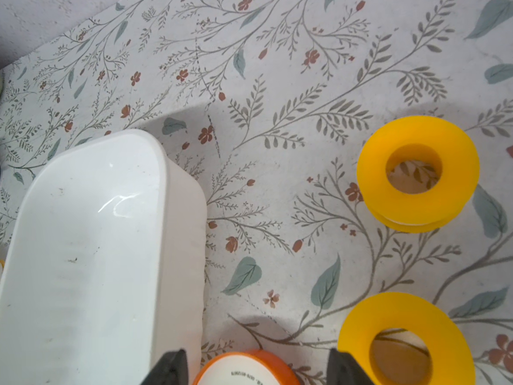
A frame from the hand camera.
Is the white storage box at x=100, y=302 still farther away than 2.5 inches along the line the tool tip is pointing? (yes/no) Yes
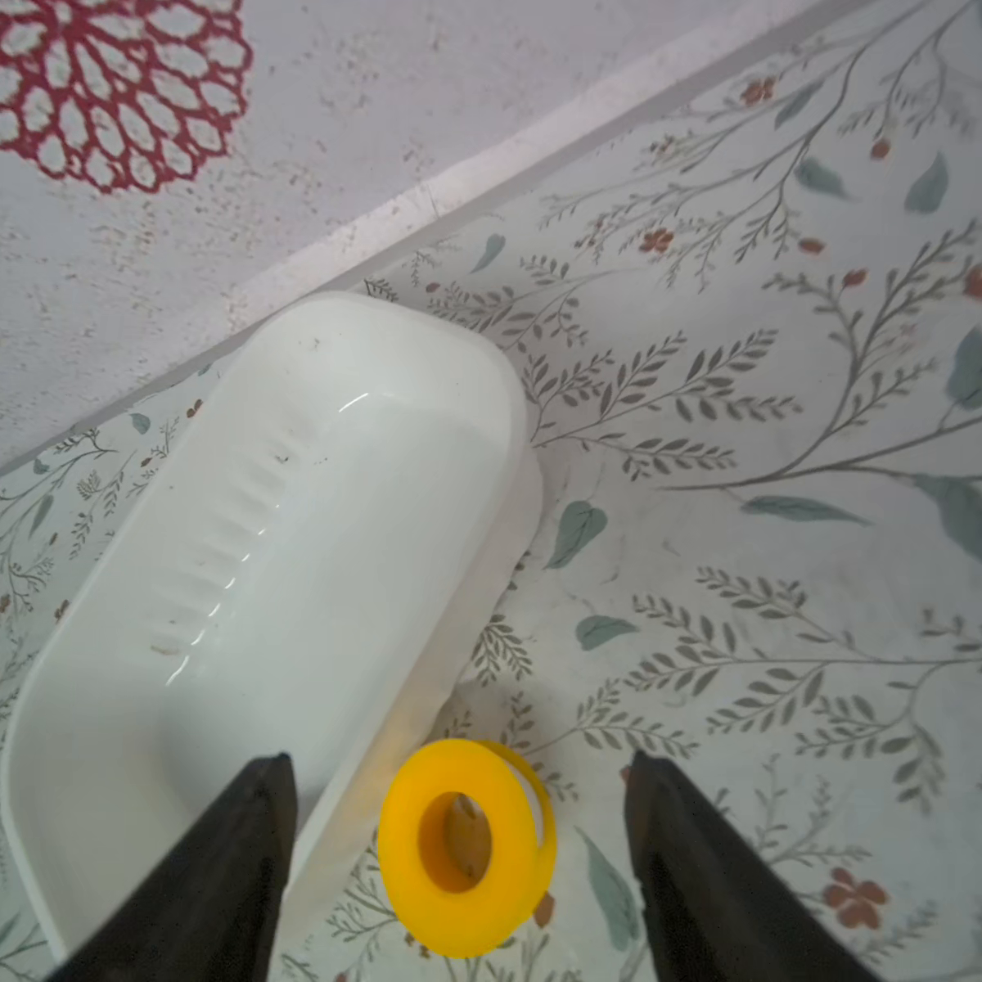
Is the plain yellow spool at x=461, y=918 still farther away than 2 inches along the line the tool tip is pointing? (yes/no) No
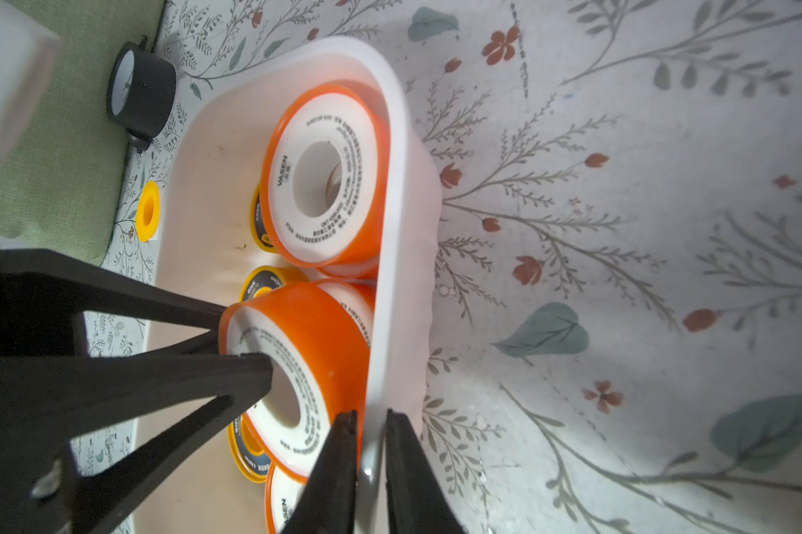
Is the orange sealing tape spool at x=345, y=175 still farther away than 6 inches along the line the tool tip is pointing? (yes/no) No
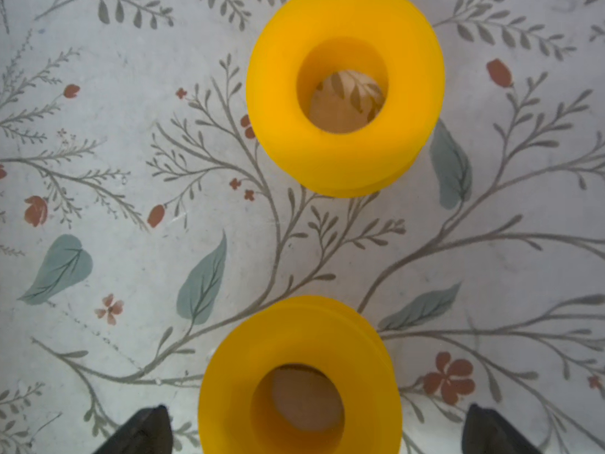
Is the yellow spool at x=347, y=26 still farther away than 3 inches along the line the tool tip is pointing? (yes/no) No
